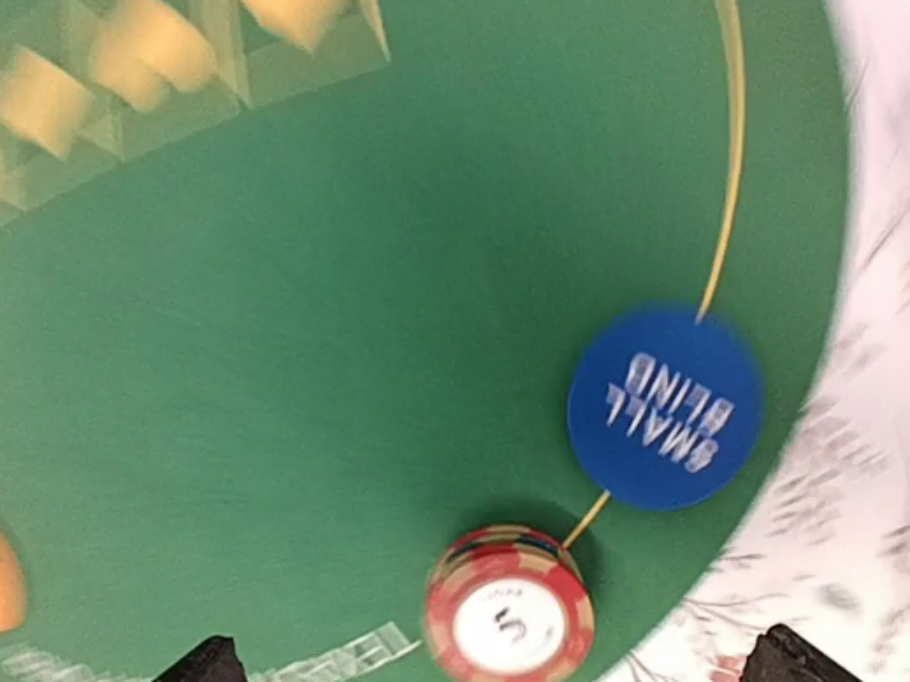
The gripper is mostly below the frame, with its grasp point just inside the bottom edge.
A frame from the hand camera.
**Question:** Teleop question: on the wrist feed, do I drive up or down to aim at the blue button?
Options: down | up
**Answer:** up

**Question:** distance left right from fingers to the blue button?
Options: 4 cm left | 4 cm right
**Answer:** 4 cm right

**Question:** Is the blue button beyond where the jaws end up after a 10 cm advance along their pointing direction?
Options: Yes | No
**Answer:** No

